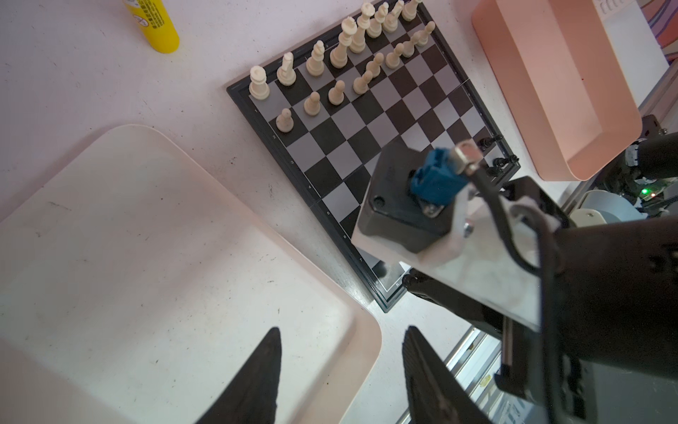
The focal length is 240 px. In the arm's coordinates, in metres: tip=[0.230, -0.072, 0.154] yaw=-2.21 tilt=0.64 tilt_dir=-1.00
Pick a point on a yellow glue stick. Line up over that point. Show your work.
Yellow glue stick: at (161, 28)
Going straight down, the gripper lands at: (300, 283)
Offset right in the image ≈ -0.122 m
Offset up in the image ≈ 0.203 m
Image right, in the arm's axes = (cos(yaw), sin(yaw)) = (cos(-2.21), sin(-2.21)) = (-0.597, -0.803)
Image up, in the arm's axes = (-sin(yaw), cos(yaw)) = (0.803, -0.597)
Move = offset right · image right + offset up · image up = -0.122 · (-0.597, -0.803) + 0.203 · (0.803, -0.597) = (0.236, -0.023) m
Goal = tip + move = (0.230, -0.072) + (0.236, -0.023) = (0.466, -0.095) m
Length of the move = √(0.236² + (-0.023)²) = 0.237 m
Lined up already (within 0.02 m)? 0.237 ≥ 0.02, so no
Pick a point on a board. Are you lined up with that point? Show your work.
Board: at (420, 108)
Going straight down, the gripper lands at: (300, 283)
Offset right in the image ≈ 0.130 m
Offset up in the image ≈ 0.177 m
Image right, in the arm's axes = (cos(yaw), sin(yaw)) = (cos(-2.21), sin(-2.21)) = (-0.597, -0.803)
Image up, in the arm's axes = (-sin(yaw), cos(yaw)) = (0.803, -0.597)
Move = offset right · image right + offset up · image up = 0.130 · (-0.597, -0.803) + 0.177 · (0.803, -0.597) = (0.065, -0.210) m
Goal = tip + move = (0.230, -0.072) + (0.065, -0.210) = (0.295, -0.282) m
Length of the move = √(0.065² + (-0.210)²) = 0.220 m
Lined up (within 0.02 m)? 0.220 ≥ 0.02, so no
